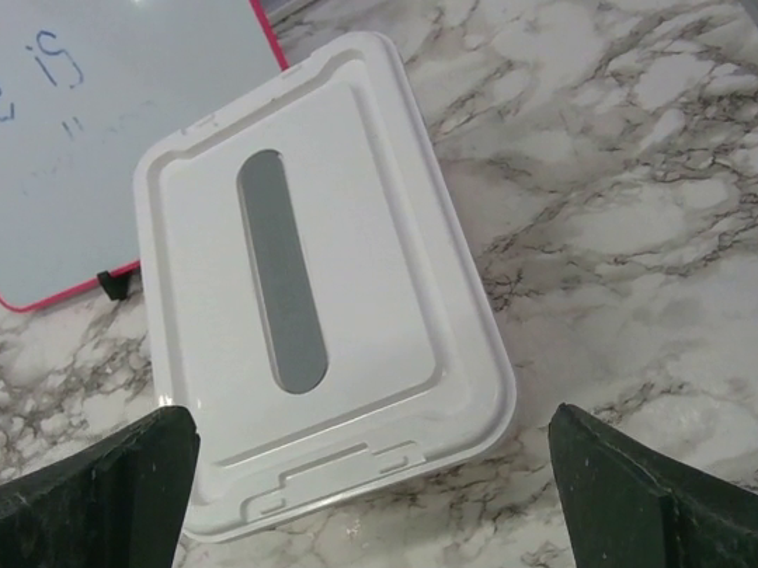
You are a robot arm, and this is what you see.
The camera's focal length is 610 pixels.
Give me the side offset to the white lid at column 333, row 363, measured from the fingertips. left by 27 mm
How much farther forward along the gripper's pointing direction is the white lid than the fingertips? approximately 123 mm
